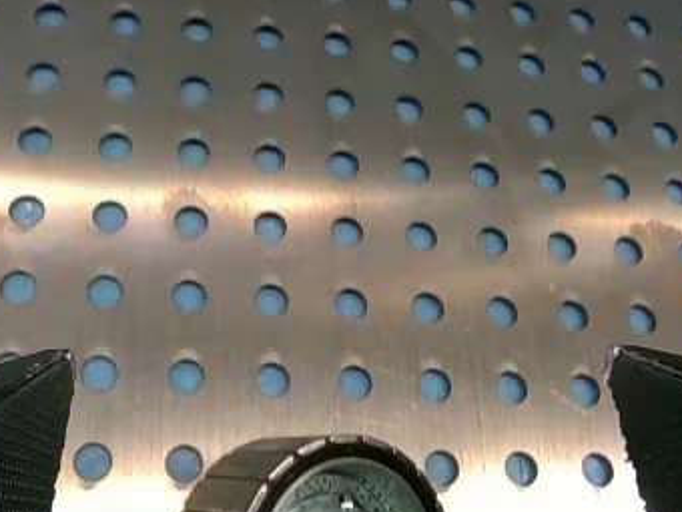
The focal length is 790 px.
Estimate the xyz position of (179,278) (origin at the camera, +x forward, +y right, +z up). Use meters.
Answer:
(0.183, -0.038, -0.005)

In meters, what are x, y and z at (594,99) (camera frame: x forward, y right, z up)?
(0.246, 0.074, 0.046)

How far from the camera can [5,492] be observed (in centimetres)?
7.6

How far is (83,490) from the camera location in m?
0.158

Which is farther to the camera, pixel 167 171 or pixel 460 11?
pixel 460 11

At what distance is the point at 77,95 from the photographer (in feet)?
0.639

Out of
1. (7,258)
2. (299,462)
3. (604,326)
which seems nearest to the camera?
(299,462)

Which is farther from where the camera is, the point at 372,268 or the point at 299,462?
the point at 372,268

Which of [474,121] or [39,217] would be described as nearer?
[39,217]

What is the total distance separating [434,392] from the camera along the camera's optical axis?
0.632 ft

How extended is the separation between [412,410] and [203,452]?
0.050m

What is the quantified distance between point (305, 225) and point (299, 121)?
0.099 feet

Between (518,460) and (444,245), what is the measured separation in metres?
0.056

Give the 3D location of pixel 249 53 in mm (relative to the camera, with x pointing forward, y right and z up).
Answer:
(215, -25, 55)

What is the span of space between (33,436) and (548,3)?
0.220m

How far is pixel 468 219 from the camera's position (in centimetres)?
21.5

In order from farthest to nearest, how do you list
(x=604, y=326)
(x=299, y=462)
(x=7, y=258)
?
(x=604, y=326), (x=7, y=258), (x=299, y=462)

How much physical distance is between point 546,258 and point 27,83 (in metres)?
0.141

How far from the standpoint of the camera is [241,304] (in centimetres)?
18.5

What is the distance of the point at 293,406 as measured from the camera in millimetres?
179

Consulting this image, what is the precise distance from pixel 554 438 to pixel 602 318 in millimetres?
37

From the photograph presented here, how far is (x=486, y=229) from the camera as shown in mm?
215

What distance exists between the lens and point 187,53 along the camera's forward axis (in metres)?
0.209
